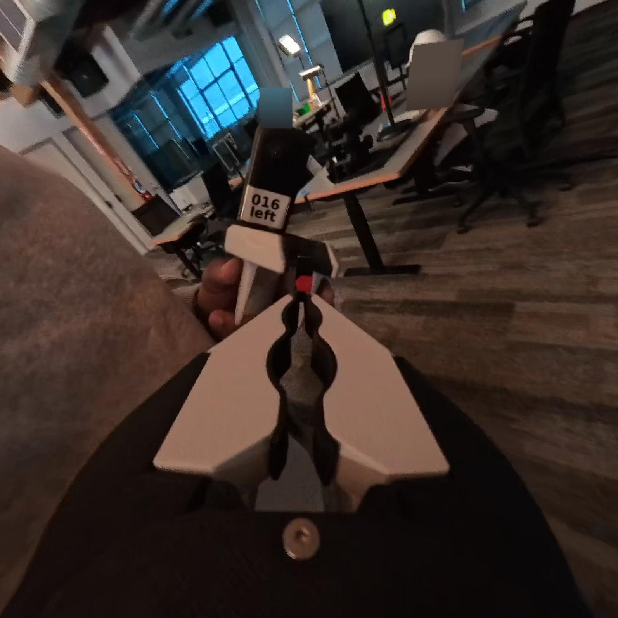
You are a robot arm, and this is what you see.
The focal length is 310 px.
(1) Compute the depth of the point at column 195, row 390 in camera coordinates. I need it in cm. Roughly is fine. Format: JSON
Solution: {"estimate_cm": 8}
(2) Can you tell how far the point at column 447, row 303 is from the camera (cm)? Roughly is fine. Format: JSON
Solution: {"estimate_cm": 174}
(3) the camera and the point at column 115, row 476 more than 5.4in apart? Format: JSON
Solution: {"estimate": false}
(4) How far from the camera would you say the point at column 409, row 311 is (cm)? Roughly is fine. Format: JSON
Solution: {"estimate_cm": 183}
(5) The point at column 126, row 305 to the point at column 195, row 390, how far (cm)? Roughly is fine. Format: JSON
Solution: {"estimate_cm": 19}
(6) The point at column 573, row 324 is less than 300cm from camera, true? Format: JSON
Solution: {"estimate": true}
